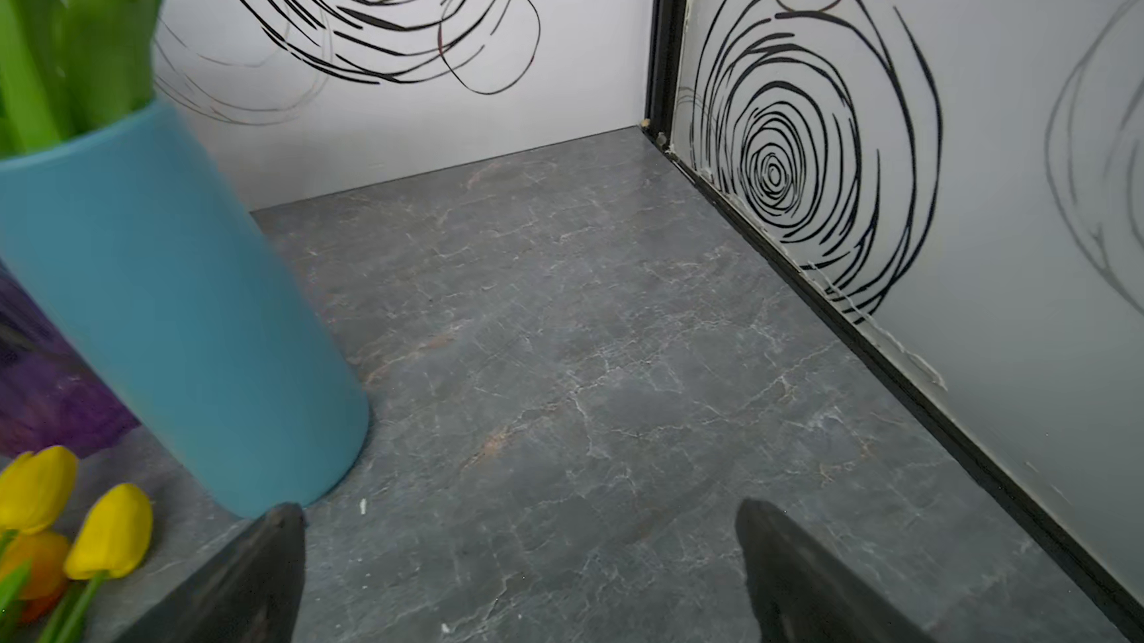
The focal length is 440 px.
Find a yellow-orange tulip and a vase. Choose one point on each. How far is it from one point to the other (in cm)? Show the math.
Yellow-orange tulip: pixel (26, 497), depth ≈ 25.4 cm
Vase: pixel (114, 221), depth ≈ 15.7 cm
Gap in the image plane ≈ 19.6 cm
Depth gap = 25.4 - 15.7 = 9.7 cm
Distance = √(gap in the image plane² + depth gap²) = √(19.6² + 9.7²) = 21.9 cm
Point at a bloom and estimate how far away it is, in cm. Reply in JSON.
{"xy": [109, 549], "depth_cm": 24.4}
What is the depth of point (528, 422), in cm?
29.6
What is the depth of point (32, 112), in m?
0.14
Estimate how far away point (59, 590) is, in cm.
24.7
